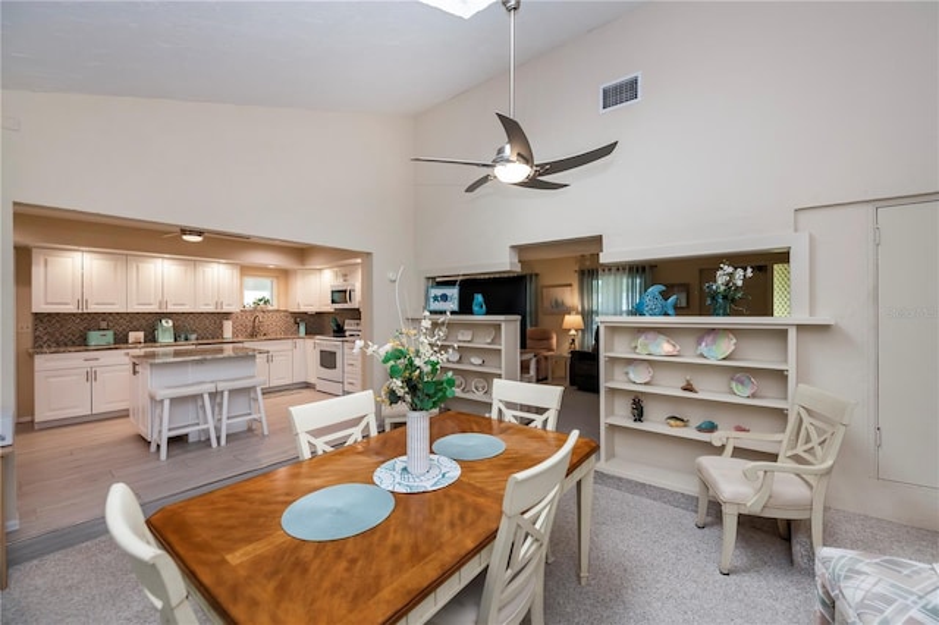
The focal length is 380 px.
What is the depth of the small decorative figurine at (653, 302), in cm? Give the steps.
Edges: (636, 301), (677, 301)
Real span ≈ 35.5 cm
Apparent span = 677 − 636 = 41 px
Depth = focal length × real span ÷ apparent span = 380 × 35.5 ÷ 41 = 329.0 cm
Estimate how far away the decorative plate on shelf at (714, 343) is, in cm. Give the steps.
Edges: (697, 346), (736, 346)
Real span ≈ 29.7 cm
Apparent span = 736 − 697 = 39 px
Depth = focal length × real span ÷ apparent span = 380 × 29.7 ÷ 39 = 289.4 cm
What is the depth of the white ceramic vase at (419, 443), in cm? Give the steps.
Edges: (418, 411), (418, 477)
Real span ≈ 28.2 cm
Apparent span = 477 − 411 = 66 px
Depth = focal length × real span ÷ apparent span = 380 × 28.2 ÷ 66 = 162.4 cm
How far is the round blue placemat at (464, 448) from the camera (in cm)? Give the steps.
Edges: (432, 446), (505, 446)
Real span ≈ 37.3 cm
Apparent span = 505 − 432 = 73 px
Depth = focal length × real span ÷ apparent span = 380 × 37.3 ÷ 73 = 194.2 cm
